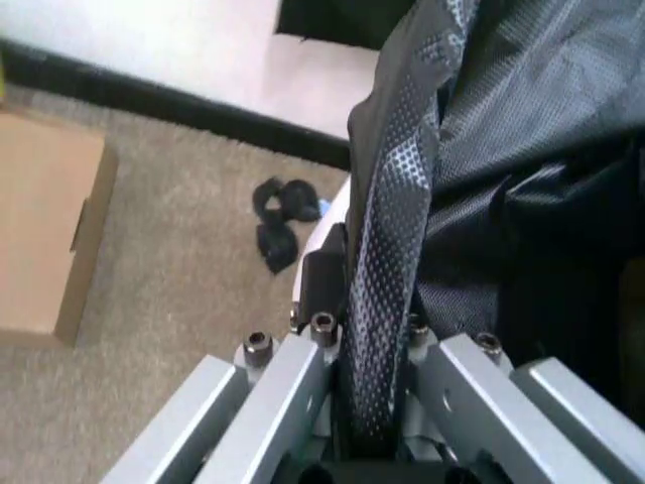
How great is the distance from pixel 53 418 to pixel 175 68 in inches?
13.21

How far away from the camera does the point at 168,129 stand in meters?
0.489

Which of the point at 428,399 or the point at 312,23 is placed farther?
the point at 312,23

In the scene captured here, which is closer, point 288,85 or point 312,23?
point 312,23

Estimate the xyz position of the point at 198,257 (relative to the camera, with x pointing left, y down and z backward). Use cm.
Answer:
(16.9, 1.5, -44.3)

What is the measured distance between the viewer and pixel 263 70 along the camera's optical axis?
44.4 centimetres

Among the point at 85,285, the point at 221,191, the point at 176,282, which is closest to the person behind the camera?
the point at 85,285

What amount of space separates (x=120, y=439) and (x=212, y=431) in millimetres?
350

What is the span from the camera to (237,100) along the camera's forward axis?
1.564ft

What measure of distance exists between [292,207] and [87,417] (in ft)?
1.083

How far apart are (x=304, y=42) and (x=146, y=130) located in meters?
0.253

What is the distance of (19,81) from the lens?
425 millimetres

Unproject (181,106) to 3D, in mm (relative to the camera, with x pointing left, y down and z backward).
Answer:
(206, -151, -476)

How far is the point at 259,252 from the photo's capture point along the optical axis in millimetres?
480

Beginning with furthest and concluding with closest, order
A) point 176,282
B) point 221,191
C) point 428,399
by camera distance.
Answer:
point 221,191 → point 176,282 → point 428,399

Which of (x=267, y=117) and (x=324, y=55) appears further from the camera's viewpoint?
(x=267, y=117)

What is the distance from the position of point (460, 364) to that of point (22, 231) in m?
0.414

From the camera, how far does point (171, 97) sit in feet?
1.524

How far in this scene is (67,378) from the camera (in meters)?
0.341

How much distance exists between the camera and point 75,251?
0.338 m

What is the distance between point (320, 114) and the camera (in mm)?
506

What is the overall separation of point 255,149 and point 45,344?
1.093 feet

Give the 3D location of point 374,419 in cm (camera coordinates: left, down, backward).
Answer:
(-1.3, 3.4, -8.3)
